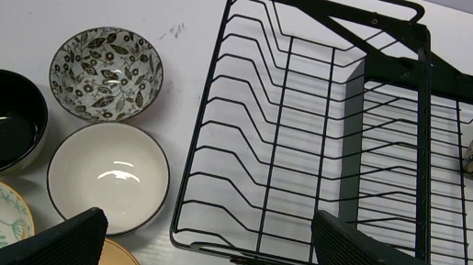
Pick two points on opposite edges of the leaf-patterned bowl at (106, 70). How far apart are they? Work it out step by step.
Real size ≈ 11.7 cm
Edges: (50, 74), (163, 74)
Size in the image = 163 - 50 = 113 px
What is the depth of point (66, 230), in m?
0.115
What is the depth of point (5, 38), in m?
0.441
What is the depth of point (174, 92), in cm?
44.6
